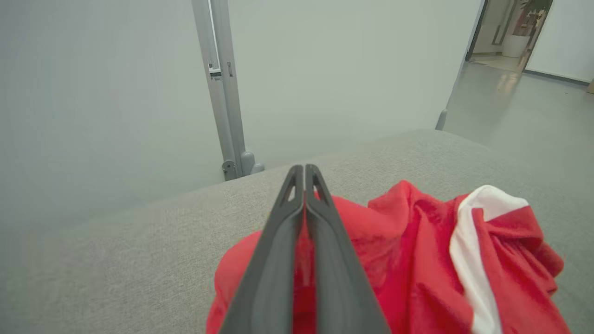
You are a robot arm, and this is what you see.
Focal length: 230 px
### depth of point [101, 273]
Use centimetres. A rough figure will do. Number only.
23

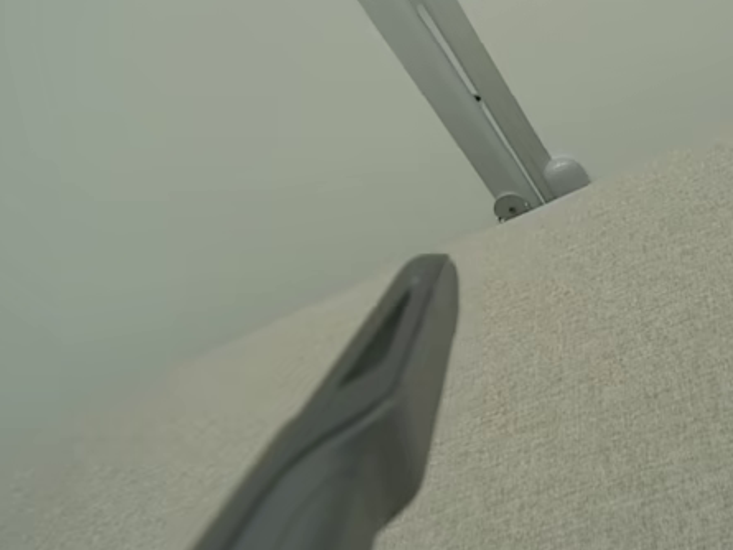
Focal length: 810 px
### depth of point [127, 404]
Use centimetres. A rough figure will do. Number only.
61

